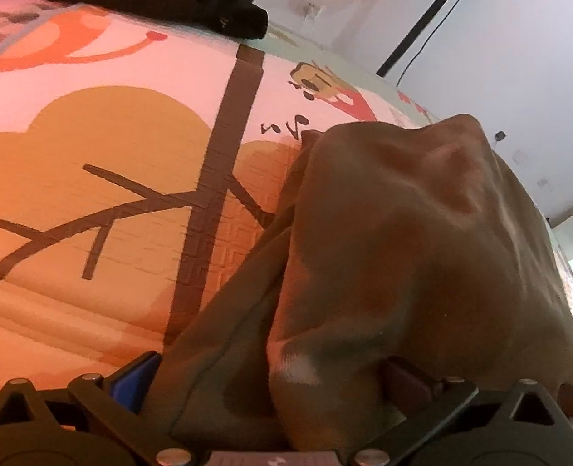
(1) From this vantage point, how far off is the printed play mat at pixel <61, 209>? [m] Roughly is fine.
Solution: 0.14 m.
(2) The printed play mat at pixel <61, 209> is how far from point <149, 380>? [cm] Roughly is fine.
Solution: 9 cm.
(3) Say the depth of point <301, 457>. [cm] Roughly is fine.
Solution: 6 cm.
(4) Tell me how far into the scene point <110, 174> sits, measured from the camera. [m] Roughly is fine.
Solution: 0.16 m.
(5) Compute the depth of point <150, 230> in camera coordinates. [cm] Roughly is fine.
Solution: 16 cm.
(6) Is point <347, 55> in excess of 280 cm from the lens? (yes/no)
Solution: No.
